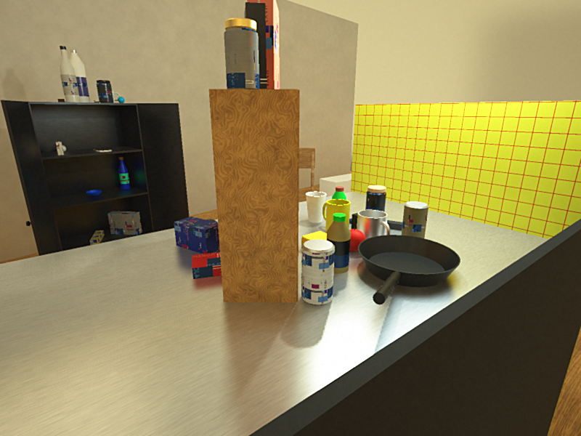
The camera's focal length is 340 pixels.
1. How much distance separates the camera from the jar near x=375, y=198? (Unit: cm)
114 centimetres
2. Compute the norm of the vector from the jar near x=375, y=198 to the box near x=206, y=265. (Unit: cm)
62 centimetres
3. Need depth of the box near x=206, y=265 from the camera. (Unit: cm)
80 centimetres
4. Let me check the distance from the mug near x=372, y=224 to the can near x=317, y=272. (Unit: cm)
37 centimetres
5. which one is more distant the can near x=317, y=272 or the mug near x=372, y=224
The mug
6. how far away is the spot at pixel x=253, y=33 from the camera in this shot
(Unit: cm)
61 centimetres
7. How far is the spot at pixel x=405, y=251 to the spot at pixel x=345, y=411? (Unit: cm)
70 centimetres
